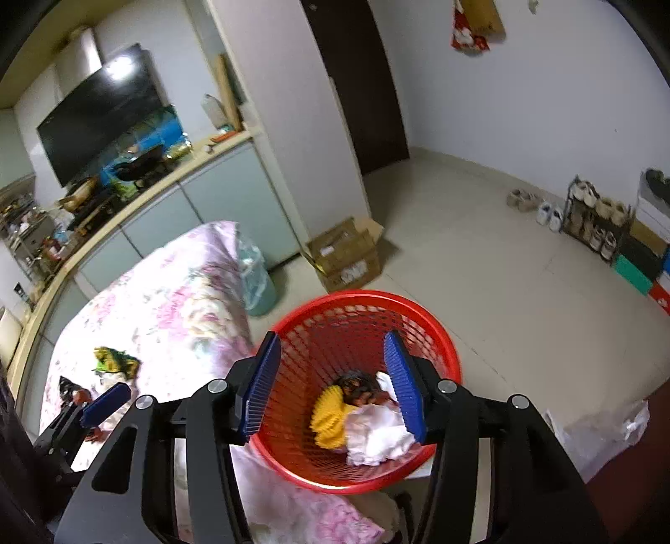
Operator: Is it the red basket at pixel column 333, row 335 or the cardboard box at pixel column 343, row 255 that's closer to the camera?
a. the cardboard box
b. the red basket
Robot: b. the red basket
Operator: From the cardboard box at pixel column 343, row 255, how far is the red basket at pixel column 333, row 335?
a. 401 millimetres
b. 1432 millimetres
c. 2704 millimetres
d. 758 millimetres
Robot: d. 758 millimetres
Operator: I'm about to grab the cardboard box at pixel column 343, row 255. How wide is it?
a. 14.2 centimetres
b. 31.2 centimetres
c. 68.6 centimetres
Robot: b. 31.2 centimetres
